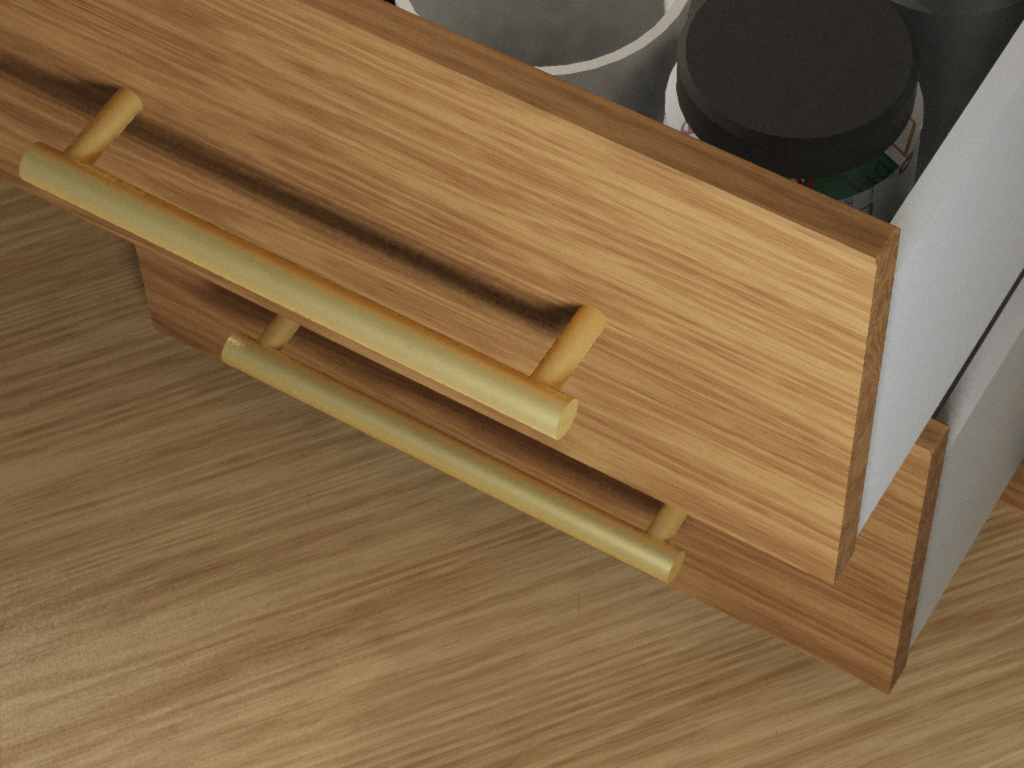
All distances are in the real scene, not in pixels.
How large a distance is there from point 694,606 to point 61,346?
24.7 cm

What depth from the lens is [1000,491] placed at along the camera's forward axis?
3.077 ft

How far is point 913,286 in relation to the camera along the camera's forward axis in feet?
2.221

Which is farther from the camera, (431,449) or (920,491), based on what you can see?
(431,449)

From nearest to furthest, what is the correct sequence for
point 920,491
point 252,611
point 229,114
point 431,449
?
point 229,114 → point 920,491 → point 431,449 → point 252,611

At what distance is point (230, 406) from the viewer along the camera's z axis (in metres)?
0.990

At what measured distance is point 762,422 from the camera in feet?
2.288

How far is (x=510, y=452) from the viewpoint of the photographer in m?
0.915

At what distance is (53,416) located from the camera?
98.9 centimetres

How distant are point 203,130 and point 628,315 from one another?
128mm

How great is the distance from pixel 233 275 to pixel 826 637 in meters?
0.271

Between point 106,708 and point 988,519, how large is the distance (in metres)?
0.302

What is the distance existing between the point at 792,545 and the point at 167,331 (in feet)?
1.054

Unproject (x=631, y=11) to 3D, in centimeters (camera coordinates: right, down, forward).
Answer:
(3.3, -10.3, 78.3)

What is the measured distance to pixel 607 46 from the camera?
31.48 inches

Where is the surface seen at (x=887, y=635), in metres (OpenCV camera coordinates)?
(0.116, 0.078, 0.871)

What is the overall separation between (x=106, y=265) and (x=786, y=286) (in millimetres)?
433

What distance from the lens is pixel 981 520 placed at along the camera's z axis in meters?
0.928

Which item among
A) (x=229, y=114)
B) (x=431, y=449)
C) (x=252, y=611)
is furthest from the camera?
(x=252, y=611)

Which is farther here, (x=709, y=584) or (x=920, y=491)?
(x=709, y=584)

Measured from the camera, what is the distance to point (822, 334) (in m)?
0.655

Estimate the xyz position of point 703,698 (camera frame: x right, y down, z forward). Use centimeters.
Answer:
(6.2, 10.2, 92.0)
